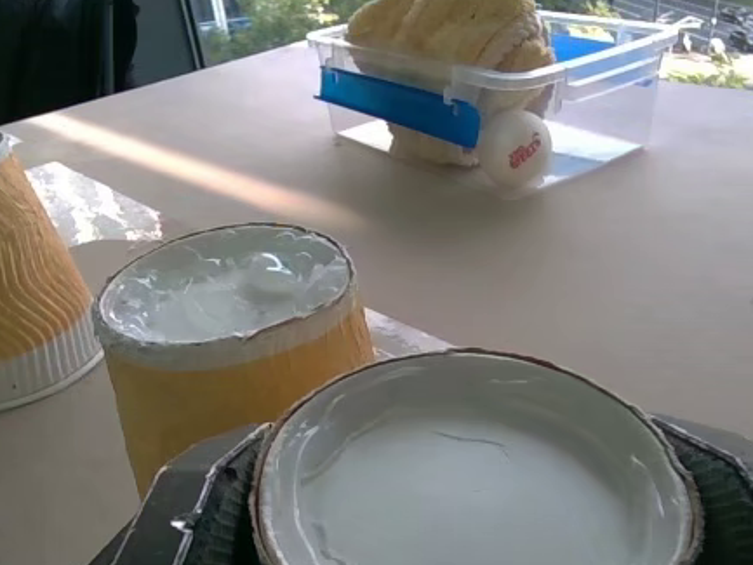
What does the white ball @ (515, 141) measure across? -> around 39 mm
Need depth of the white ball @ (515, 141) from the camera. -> around 367 mm
